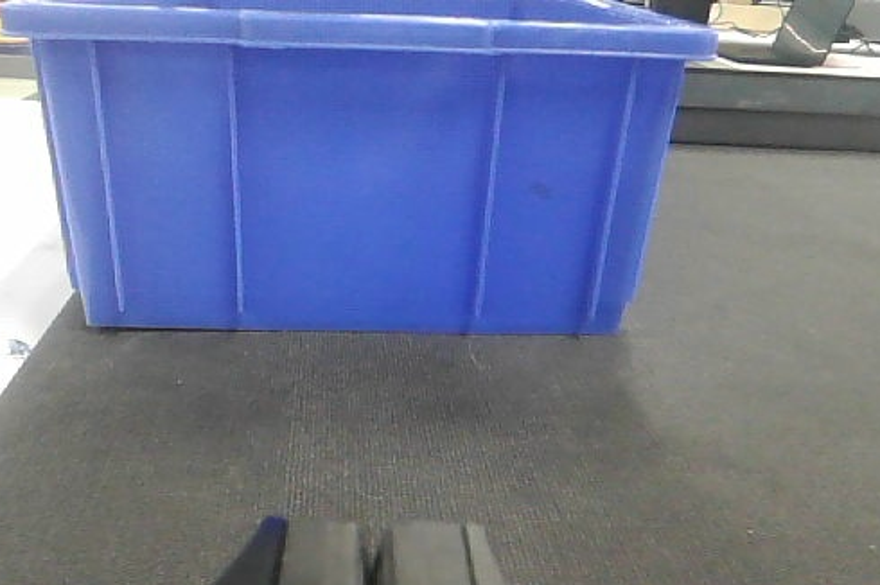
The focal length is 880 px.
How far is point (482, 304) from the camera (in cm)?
50.1
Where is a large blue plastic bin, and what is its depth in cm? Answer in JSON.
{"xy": [354, 171], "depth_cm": 46.1}
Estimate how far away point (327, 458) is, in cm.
38.2
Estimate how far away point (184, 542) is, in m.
0.326
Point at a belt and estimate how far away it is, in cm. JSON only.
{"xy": [697, 449], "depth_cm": 40.3}
